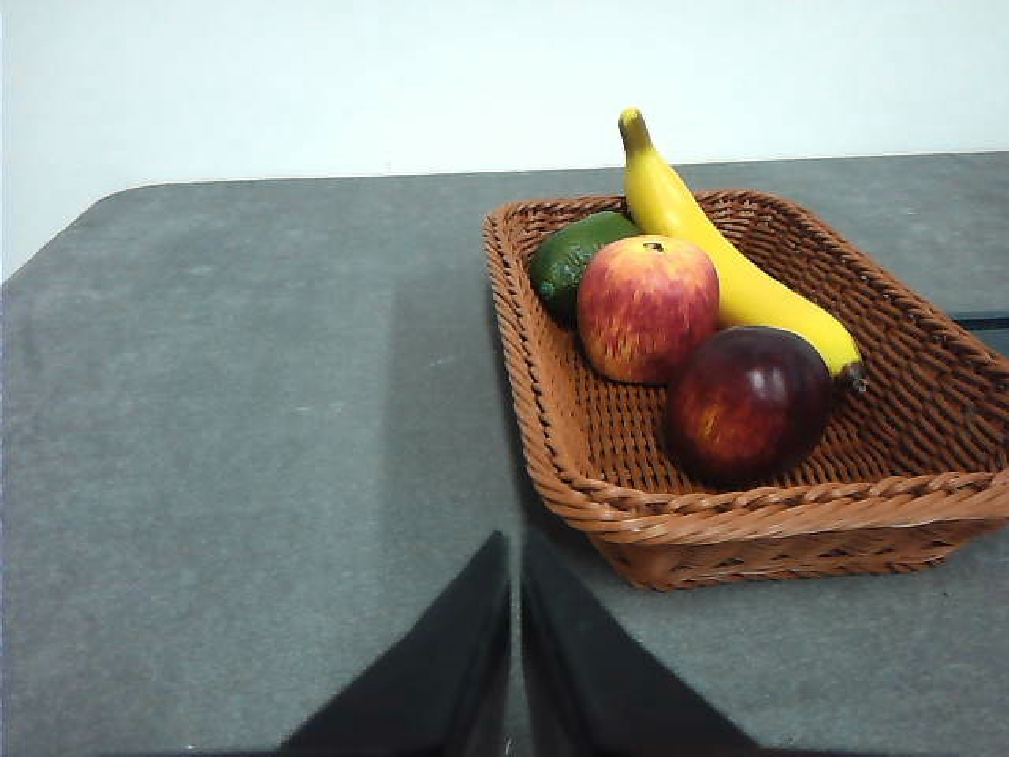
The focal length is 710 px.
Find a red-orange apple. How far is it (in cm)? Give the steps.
Position in the image: (650, 284)
Edges: (647, 235), (647, 384)
Size in the image = 384 - 235 = 149 px
Real size ≈ 7.2 cm
Distance from the camera = focal length · real size / size in the image = 710 · 7.2 / 149 = 34.3 cm
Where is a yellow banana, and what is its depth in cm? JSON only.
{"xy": [664, 205], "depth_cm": 41.1}
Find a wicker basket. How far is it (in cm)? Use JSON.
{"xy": [902, 481], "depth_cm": 22.4}
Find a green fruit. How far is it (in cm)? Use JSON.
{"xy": [558, 264], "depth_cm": 39.3}
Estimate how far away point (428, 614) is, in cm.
9.3
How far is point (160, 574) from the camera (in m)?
0.27
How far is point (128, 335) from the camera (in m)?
0.43
